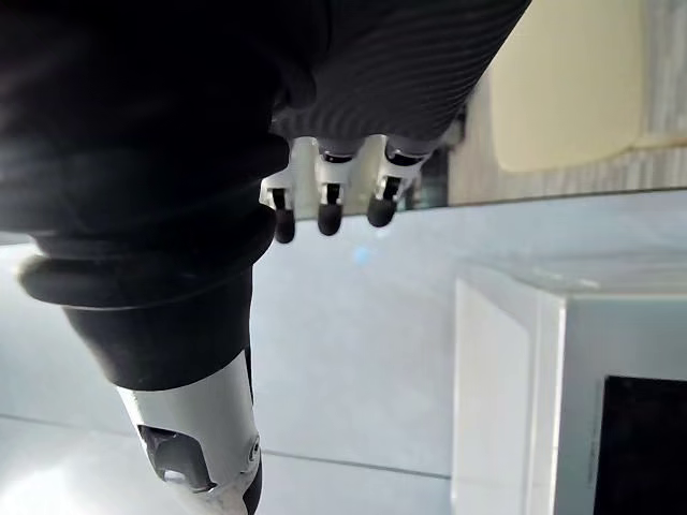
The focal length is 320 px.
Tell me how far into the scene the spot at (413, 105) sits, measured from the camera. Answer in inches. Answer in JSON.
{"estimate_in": 3.7}
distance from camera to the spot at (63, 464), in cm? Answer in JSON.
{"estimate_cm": 103.5}
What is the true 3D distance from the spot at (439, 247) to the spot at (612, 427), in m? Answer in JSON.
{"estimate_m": 0.555}
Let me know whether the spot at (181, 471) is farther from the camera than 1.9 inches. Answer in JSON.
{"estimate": true}
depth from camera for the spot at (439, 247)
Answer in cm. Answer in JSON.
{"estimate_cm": 69.9}
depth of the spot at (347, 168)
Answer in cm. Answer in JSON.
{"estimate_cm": 18.8}
